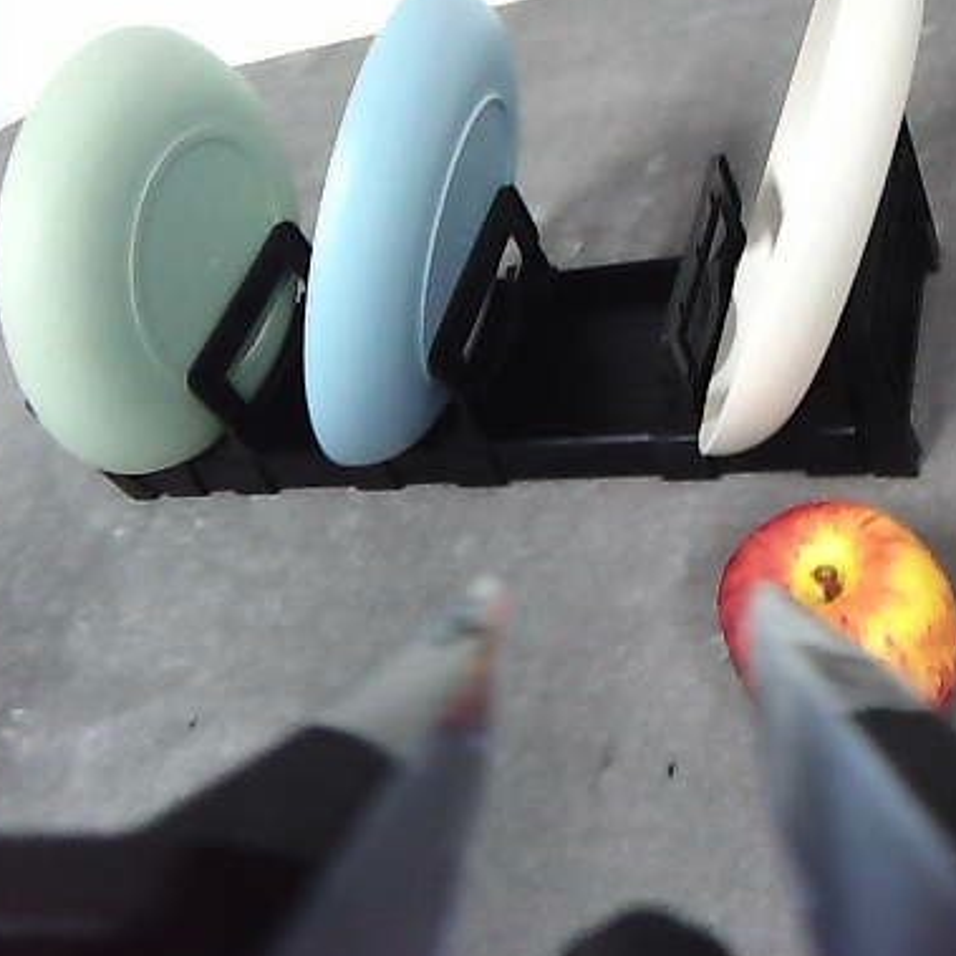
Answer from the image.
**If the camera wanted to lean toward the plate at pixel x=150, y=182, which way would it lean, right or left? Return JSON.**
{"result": "left"}

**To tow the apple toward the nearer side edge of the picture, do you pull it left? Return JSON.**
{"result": "no"}

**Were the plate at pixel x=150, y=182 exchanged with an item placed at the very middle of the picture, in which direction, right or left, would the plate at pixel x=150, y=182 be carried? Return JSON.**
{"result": "right"}

